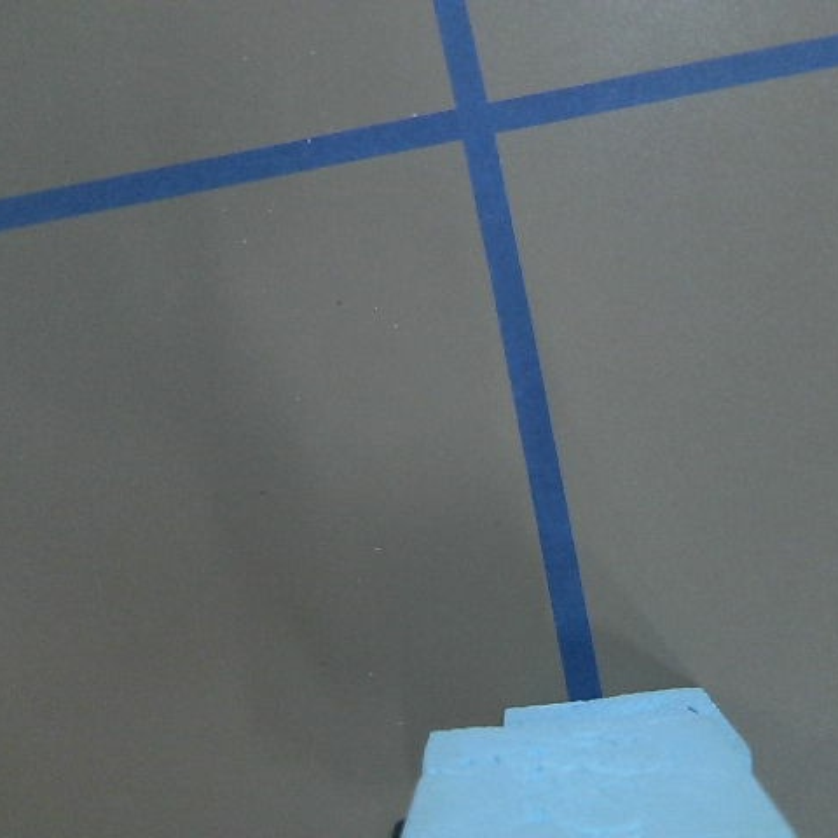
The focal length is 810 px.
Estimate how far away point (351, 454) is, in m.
0.247
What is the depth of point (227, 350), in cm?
24.9
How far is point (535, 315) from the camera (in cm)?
24.9
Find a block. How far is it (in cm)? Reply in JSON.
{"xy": [643, 763], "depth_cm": 15.1}
